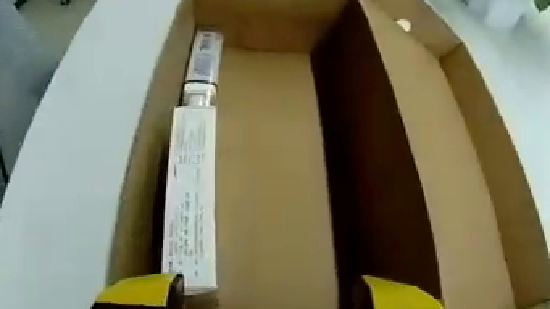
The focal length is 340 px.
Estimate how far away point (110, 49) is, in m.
0.336
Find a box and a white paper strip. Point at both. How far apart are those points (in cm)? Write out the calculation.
Box: pixel (271, 174), depth ≈ 26.6 cm
White paper strip: pixel (191, 198), depth ≈ 17.7 cm
Gap across the image ≈ 4.4 cm
Depth gap = 26.6 - 17.7 = 8.9 cm
Distance = √(gap across the image² + depth gap²) = √(4.4² + 8.9²) = 9.9 cm
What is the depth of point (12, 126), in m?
0.261
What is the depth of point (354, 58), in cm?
28.0
